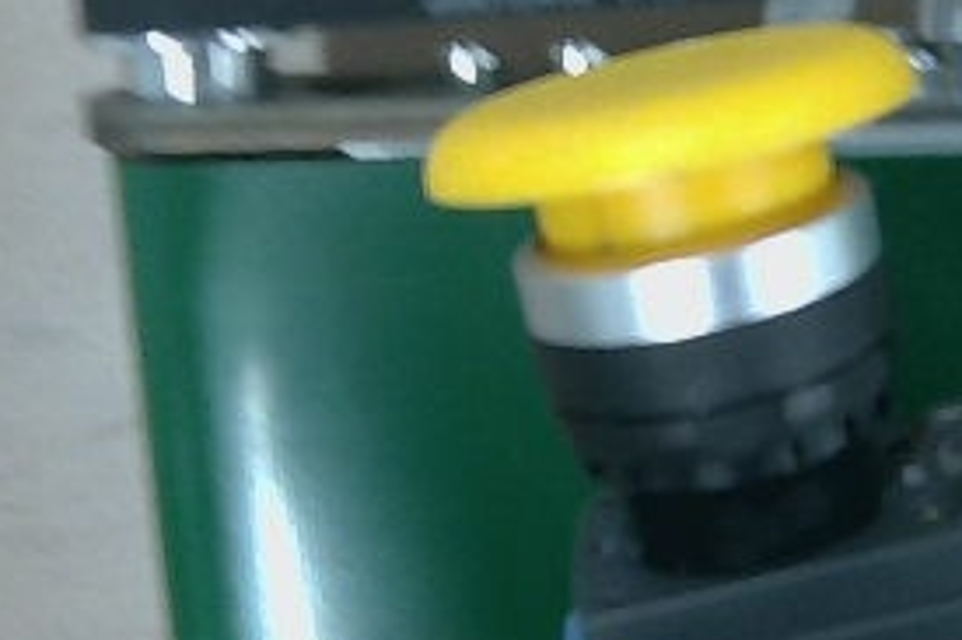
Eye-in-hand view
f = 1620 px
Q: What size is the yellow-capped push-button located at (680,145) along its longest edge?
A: 4.3 cm.
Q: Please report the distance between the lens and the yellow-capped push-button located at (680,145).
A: 13.2 cm.
